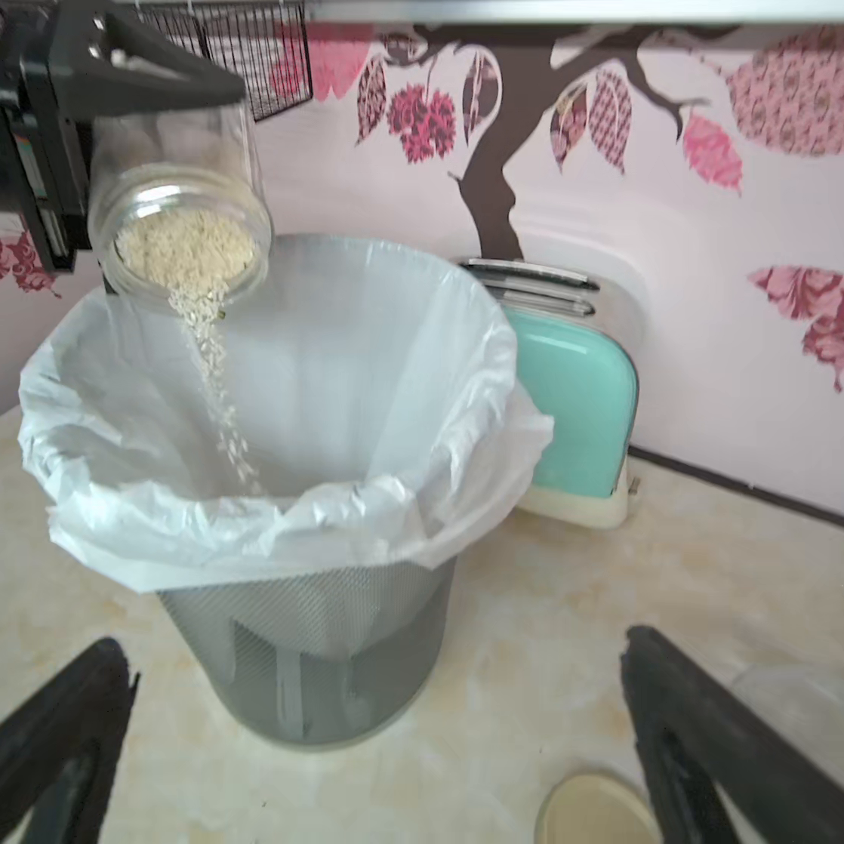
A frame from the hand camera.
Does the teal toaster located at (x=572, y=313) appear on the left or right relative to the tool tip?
right
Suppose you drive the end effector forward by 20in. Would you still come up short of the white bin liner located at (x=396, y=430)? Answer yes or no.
no
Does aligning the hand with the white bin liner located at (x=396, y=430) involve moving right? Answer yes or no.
yes
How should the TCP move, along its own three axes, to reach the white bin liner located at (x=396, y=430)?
right: 0.5in, down: 4.9in, forward: 10.6in
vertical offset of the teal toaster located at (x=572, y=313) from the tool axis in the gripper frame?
down: 2.9in
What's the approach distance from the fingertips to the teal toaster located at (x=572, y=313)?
about 15.0in
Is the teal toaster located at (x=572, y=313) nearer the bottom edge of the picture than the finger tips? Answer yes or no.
no
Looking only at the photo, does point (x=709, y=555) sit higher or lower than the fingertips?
higher
